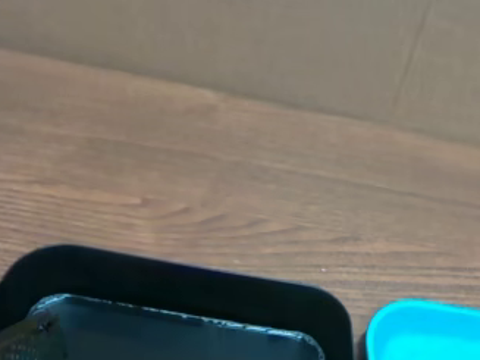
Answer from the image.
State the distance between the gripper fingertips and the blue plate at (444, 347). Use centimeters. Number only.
26.2
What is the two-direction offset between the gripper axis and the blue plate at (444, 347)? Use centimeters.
10.0 to the right; 17.7 down
